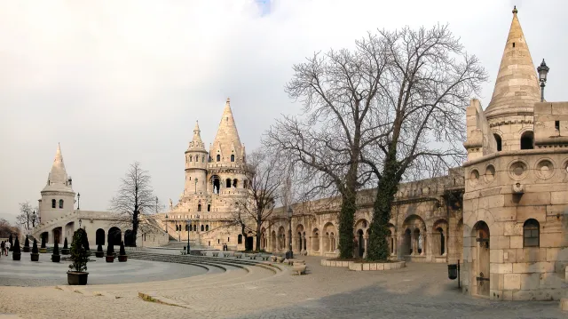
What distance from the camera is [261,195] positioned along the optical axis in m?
46.1

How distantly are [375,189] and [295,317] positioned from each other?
75.6 feet

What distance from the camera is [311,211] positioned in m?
42.8

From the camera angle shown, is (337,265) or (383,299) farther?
(337,265)

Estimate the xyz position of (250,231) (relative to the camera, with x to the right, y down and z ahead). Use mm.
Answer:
(-3151, 6807, 53000)

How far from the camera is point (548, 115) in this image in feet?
44.8

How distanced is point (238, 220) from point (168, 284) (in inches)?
1320

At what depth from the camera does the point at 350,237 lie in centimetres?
2708

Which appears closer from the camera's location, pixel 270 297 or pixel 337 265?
pixel 270 297

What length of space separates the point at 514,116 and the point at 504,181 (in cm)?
1424

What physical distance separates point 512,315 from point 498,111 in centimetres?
1711

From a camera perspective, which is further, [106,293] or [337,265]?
[337,265]

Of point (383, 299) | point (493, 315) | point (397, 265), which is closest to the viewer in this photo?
point (493, 315)

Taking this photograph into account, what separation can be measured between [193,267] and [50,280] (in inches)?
452

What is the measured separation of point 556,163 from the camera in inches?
485

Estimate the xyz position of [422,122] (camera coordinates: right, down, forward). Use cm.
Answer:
(606, -164, 2456)

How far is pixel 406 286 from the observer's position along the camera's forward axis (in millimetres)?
16141

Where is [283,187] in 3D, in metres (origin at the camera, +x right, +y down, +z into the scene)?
(-0.04, 2.36, 46.59)

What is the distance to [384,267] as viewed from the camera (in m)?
23.4

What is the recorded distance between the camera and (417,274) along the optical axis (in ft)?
67.5

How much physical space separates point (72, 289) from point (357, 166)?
13.4 meters

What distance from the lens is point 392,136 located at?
24.5 metres

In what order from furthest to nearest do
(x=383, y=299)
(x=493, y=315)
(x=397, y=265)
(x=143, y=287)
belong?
(x=397, y=265) > (x=143, y=287) > (x=383, y=299) > (x=493, y=315)
